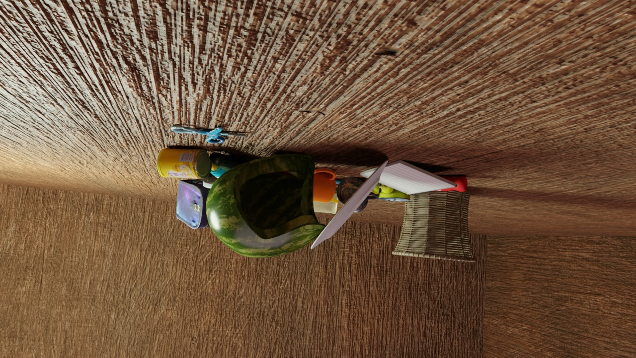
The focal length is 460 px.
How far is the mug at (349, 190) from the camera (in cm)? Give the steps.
Edge pixels: (343, 178), (365, 207)
Actual span parallel to the image plane ≈ 10.1 cm
Apparent span = √((365 - 343)² + (207 - 178)²) = 36 px
Depth = focal length · actual span / apparent span = 460 · 10.1 / 36 = 129.1 cm
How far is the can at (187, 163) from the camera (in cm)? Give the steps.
Edge pixels: (156, 163), (211, 163)
Actual span parallel to the image plane ≈ 12.2 cm
Apparent span = 211 - 156 = 55 px
Depth = focal length · actual span / apparent span = 460 · 12.2 / 55 = 102.0 cm
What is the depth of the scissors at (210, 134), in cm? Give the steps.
Edge pixels: (172, 131), (245, 134)
Actual span parallel to the image plane ≈ 13.5 cm
Apparent span = √((245 - 172)² + (134 - 131)²) = 73 px
Depth = focal length · actual span / apparent span = 460 · 13.5 / 73 = 85.1 cm
